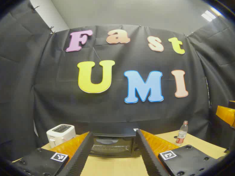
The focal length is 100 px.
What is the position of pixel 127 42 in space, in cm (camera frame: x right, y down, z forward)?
(11.1, -56.2, 93.2)

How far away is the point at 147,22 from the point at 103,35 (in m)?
1.515

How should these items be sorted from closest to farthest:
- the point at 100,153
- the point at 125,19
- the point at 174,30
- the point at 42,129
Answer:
the point at 100,153, the point at 42,129, the point at 174,30, the point at 125,19

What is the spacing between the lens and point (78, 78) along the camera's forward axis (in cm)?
82.9

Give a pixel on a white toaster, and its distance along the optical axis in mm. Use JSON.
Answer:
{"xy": [60, 134], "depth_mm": 450}

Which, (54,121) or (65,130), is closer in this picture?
(65,130)

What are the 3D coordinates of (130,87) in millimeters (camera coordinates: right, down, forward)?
(121, -3, 848)

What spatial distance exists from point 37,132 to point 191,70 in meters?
1.964

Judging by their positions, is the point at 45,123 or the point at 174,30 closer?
the point at 45,123

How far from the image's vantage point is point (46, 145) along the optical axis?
0.436 metres

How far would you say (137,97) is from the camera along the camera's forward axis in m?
0.846

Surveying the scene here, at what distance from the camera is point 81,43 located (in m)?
0.942

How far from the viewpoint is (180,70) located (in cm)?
88.7

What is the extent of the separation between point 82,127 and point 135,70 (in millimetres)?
791

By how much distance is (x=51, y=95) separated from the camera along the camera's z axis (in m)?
0.772

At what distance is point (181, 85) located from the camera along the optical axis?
85.6 cm

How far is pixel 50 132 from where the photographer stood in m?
0.442

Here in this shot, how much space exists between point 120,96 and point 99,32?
0.898 metres
